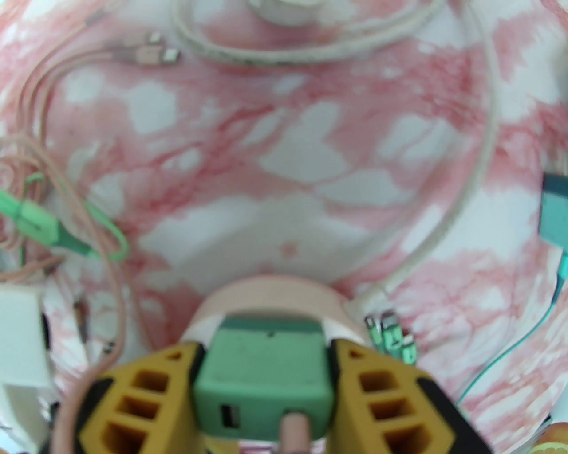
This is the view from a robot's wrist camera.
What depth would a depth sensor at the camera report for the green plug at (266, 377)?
6.9 centimetres
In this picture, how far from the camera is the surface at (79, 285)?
16.0 centimetres
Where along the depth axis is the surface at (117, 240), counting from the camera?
15.1 centimetres
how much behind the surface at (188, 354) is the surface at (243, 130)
5.6 centimetres
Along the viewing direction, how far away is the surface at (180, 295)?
15.4 centimetres
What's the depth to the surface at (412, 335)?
14.8 centimetres
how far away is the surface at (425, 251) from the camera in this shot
13.8 centimetres
